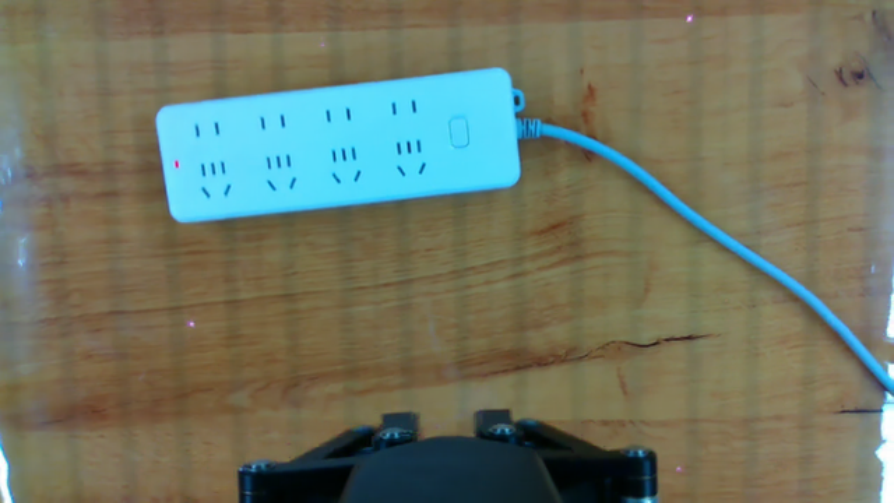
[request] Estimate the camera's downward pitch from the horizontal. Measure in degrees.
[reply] 86
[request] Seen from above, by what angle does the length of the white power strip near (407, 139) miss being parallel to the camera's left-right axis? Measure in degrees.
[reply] 6
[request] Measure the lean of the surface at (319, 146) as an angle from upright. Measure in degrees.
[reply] 89
